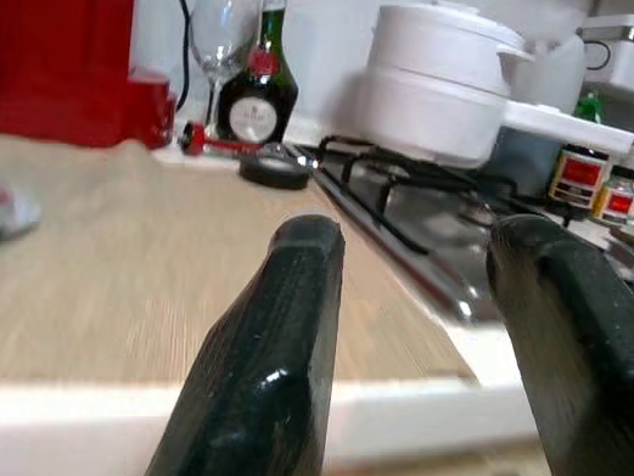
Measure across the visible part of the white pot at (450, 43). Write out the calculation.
Real size ≈ 15.3 cm
Opposite edges: (376, 26), (495, 54)
Apparent size = √((495 - 376)² + (54 - 26)²) = 122 px
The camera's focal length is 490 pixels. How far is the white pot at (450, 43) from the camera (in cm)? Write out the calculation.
Distance = focal length · real size / apparent size = 490 · 15.3 / 122 = 61.5 cm
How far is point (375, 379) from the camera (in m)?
0.21
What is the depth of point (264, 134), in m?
0.62
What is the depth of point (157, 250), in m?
0.28
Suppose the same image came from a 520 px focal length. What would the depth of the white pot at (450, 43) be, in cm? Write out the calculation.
Distance = focal length · real size / apparent size = 520 · 15.3 / 122 = 65.2 cm
